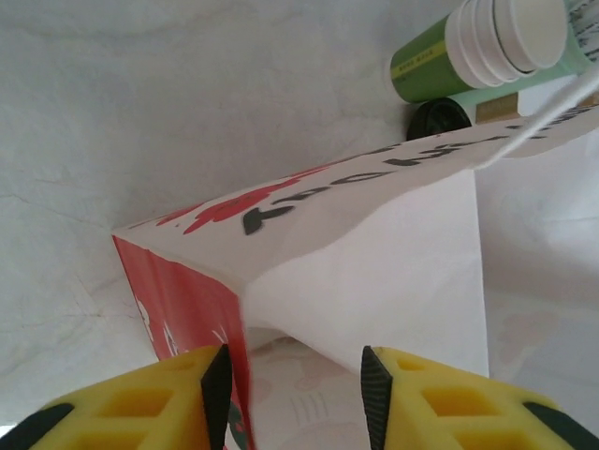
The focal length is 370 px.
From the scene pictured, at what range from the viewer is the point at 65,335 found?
26.5 cm

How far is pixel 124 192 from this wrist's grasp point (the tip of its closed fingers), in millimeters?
244

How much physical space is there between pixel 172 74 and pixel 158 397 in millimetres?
295

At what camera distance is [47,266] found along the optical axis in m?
0.260

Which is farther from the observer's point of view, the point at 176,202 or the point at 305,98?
the point at 305,98

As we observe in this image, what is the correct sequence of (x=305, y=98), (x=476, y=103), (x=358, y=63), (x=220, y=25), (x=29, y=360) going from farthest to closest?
(x=476, y=103) > (x=358, y=63) > (x=305, y=98) > (x=220, y=25) > (x=29, y=360)

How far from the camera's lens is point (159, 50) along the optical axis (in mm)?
302

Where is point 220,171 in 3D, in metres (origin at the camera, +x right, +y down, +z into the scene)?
(-0.066, -0.049, 0.327)

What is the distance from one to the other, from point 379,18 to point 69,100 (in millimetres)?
344

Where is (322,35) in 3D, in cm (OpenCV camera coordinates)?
(3.0, -20.1, 38.5)

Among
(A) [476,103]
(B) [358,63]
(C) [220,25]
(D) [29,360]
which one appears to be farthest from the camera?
(A) [476,103]

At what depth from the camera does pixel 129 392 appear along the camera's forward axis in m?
0.069

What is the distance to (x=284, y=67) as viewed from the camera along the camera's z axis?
362mm

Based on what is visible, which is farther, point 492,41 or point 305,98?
point 305,98

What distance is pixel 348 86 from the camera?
1.318 feet

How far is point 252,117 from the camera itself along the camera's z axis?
0.343 metres

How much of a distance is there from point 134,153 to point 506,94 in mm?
425

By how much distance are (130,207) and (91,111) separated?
0.255 feet

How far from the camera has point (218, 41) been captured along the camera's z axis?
0.328 metres

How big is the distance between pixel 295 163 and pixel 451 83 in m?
0.176

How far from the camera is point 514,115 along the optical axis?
0.474m

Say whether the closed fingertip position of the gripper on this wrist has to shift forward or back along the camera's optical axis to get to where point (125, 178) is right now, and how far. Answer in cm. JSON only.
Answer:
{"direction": "forward", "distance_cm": 19.5}

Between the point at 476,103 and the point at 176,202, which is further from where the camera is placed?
the point at 476,103

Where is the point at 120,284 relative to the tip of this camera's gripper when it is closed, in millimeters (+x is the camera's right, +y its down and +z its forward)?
(-136, 10, 191)

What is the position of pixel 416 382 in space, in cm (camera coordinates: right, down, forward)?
(2.4, 3.0, 7.1)

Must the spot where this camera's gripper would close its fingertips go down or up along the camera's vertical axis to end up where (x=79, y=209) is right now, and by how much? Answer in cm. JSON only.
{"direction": "up", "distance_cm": 4.8}

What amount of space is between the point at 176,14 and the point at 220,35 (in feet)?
0.130
